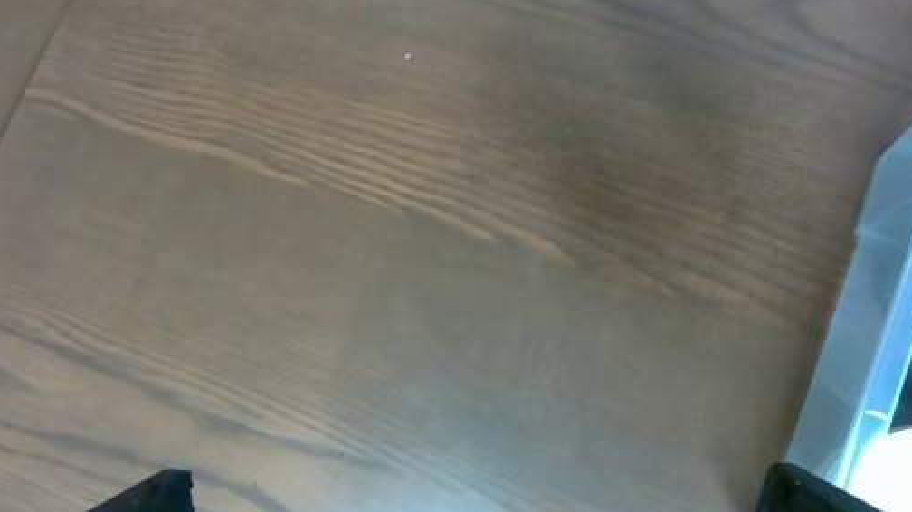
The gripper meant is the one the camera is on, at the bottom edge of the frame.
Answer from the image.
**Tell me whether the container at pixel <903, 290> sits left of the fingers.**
No

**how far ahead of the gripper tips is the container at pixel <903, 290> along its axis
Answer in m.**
0.170 m

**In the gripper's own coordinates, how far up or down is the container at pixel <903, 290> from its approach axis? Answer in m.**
Down 0.046 m

